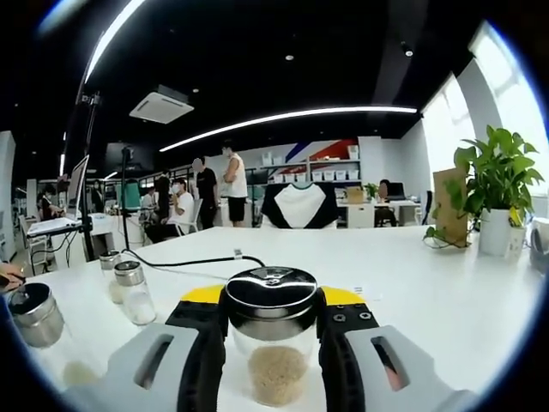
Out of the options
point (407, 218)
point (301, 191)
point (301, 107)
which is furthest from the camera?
point (301, 107)

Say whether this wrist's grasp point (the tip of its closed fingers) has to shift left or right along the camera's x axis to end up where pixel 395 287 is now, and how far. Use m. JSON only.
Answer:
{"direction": "right", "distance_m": 0.211}

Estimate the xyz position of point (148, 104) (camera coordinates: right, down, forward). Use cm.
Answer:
(-191.9, -158.4, 201.3)

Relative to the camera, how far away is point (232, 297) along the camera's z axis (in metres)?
0.085

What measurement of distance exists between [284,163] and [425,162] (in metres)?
3.649

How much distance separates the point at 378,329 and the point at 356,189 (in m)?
2.857

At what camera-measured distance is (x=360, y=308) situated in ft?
0.233

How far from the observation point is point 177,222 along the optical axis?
6.552 feet

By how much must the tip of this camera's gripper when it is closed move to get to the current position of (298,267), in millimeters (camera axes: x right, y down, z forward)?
(50, 90, 285)

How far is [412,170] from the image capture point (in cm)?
334.8

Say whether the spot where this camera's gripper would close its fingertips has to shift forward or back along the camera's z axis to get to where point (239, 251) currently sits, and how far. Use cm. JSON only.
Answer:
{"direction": "forward", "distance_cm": 20.1}

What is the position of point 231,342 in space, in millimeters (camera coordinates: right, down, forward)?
(-49, 163, 170)

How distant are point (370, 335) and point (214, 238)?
30.57 inches

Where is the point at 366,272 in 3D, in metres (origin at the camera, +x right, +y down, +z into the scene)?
(0.204, 0.144, 0.338)

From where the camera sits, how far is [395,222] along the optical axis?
2.768 meters

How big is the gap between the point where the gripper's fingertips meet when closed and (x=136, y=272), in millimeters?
195

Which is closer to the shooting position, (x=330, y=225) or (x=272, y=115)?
(x=330, y=225)

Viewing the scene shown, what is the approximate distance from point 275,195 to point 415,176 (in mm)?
3901

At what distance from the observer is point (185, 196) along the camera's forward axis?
2.152m

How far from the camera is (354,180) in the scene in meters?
4.282

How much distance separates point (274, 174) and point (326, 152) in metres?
1.586

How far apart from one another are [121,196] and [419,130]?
5048mm

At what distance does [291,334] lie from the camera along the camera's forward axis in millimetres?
80

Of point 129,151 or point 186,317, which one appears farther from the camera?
point 129,151

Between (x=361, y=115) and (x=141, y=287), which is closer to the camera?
(x=141, y=287)

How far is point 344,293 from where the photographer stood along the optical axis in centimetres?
8.6

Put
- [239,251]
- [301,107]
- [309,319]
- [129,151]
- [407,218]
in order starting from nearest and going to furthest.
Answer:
[309,319]
[239,251]
[129,151]
[407,218]
[301,107]
